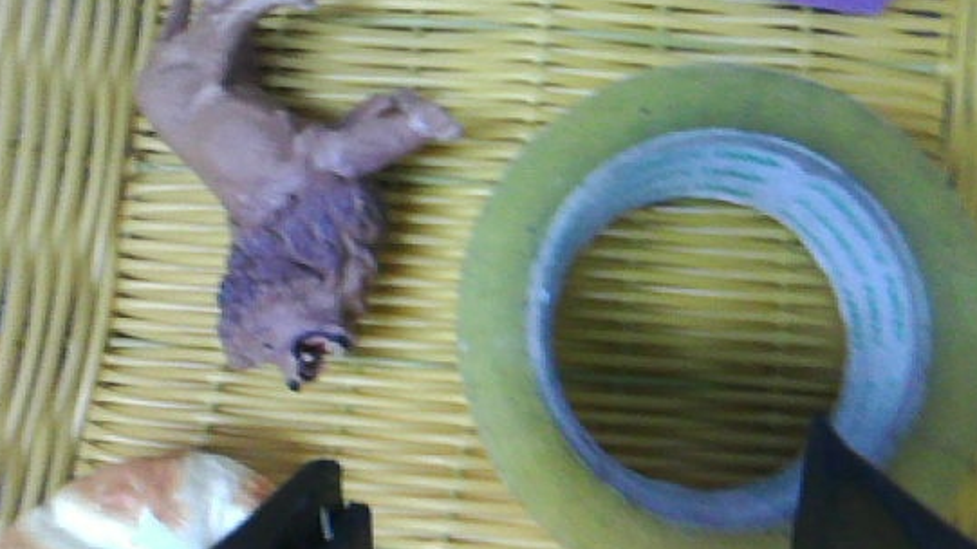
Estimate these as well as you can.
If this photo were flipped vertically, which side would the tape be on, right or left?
Right.

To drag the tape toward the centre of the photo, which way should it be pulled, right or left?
Left.

